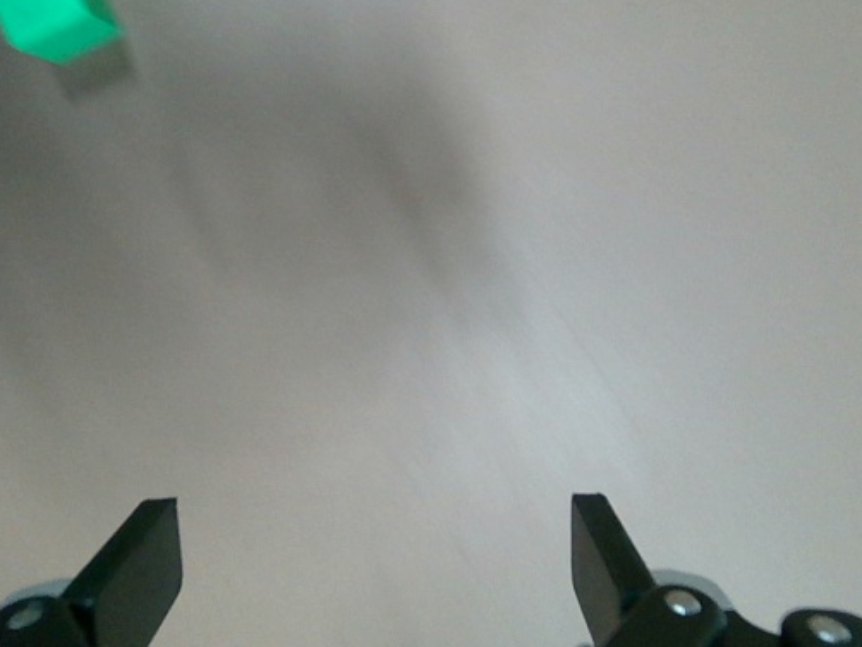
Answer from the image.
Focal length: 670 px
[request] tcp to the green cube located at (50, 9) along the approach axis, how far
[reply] About 5.1 inches, forward only.
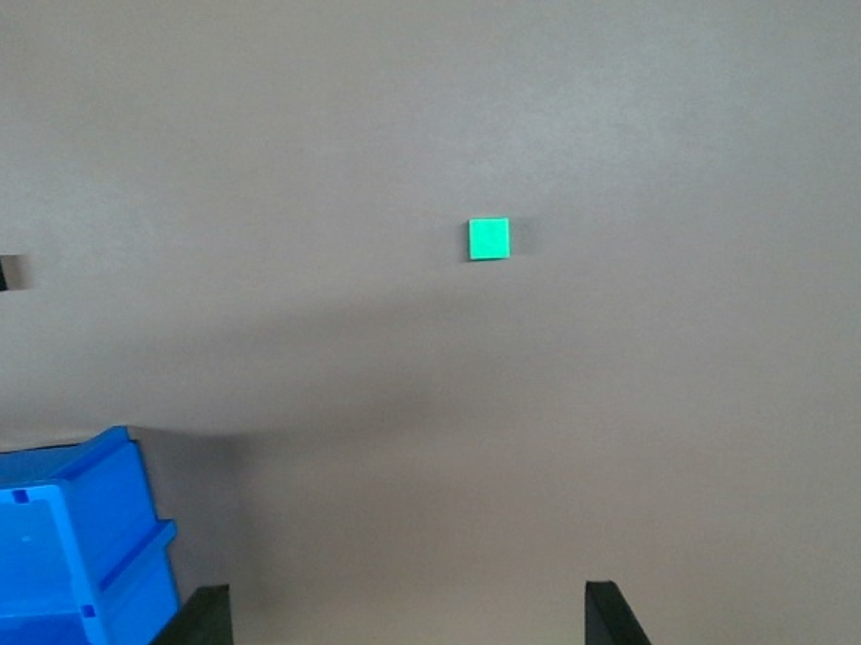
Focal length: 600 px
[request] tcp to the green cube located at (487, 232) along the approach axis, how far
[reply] About 15.7 inches, forward only.
